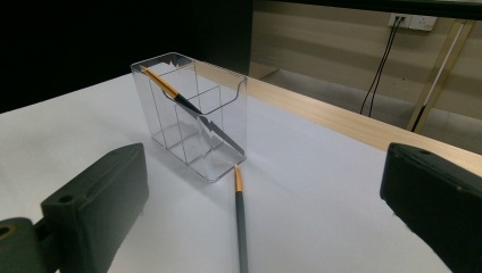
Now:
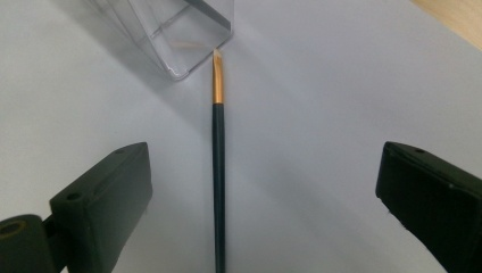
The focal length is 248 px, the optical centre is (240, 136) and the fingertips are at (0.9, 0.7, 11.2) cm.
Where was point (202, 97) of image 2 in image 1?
[228, 191]
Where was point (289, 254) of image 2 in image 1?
out of view
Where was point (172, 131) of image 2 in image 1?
[208, 210]
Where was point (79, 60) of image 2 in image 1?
[150, 174]
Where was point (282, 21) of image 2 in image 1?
[276, 150]
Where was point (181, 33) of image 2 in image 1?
[214, 157]
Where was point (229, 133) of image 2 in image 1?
[247, 210]
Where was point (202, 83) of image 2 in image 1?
[228, 183]
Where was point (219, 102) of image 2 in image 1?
[240, 191]
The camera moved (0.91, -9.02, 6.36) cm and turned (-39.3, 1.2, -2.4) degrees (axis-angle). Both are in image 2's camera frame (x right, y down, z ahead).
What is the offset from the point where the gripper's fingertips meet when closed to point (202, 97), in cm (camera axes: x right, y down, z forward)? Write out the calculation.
Match in image 1: (228, 191)
Lens distortion: small
Corrected for the turn = (228, 191) rotated by (39.3, -1.2, 2.4) degrees = (223, 10)
Disparity in y = 10 - 97 = -87 px
Pixels from centre = 10 - 136 = -126 px
Depth = (focal length * move down - pixels from centre * move ahead) / disparity = (248 * (-9.02) - (-126) * 6.36) / (-87) = (-2236.96 - (-801.36)) / (-87) = -1435.6 / (-87) = 16.5 cm
Right of the camera = (x - centre x) * depth / focal length = (202 - 240) * 16.5 / 248 = -2.5 cm
Down from the camera = (y - centre y) * depth / focal length = (97 - 136) * 16.5 / 248 = -2.6 cm
From the fingertips = (right, down, depth) - fingertips = (-2.5, -2.6, 16.5) - (0.9, 0.7, 11.2) = (-3.4, -3.3, 5.3) cm
Is that point where the fingertips would close? no
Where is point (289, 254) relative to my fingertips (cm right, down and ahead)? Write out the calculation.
Match in image 1: out of view, so can't triangulate
Depth by eye ~ 14.1 cm
Right of the camera = (x - centre x) * depth / focal length = (289 - 240) * 14.1 / 248 = 2.8 cm
Down from the camera = (y - centre y) * depth / focal length = (254 - 136) * 14.1 / 248 = 6.7 cm
From the fingertips = (right, down, depth) - fingertips = (2.8, 6.7, 14.1) - (0.9, 0.7, 11.2) = (1.9, 6.0, 2.9) cm
Is that point where the fingertips would close? no
